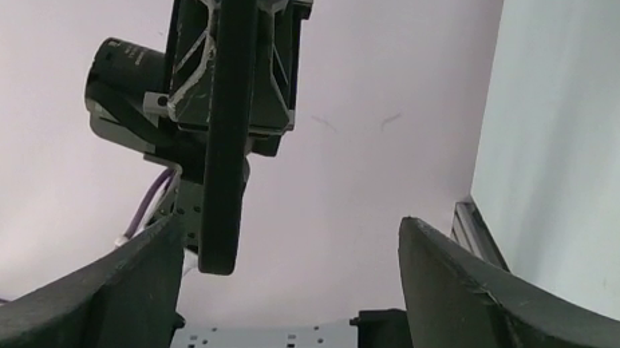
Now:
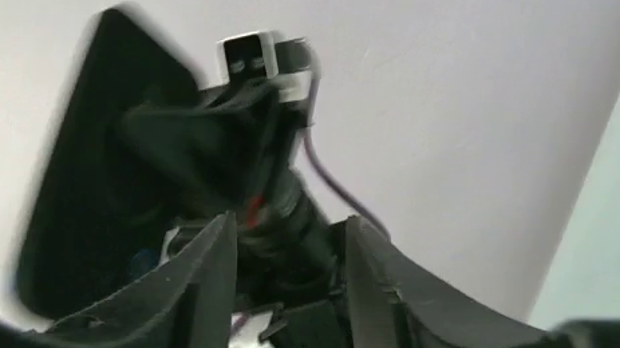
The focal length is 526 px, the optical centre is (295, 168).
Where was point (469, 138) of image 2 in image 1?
out of view
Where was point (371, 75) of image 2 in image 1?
out of view
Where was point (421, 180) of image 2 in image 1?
[341, 22]
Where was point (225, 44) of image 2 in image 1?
moved
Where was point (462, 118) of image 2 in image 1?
out of view
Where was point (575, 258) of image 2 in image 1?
[505, 64]
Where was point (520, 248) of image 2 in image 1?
[462, 64]
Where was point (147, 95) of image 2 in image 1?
moved
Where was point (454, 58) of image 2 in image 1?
out of view
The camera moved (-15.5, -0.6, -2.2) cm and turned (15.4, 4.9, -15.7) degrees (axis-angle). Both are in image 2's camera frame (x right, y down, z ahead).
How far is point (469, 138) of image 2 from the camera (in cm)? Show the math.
Match in image 1: out of view, so can't triangulate
Estimated depth ~ 74.0 cm
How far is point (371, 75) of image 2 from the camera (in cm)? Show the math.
Match in image 1: out of view, so can't triangulate
Estimated depth ~ 74.2 cm
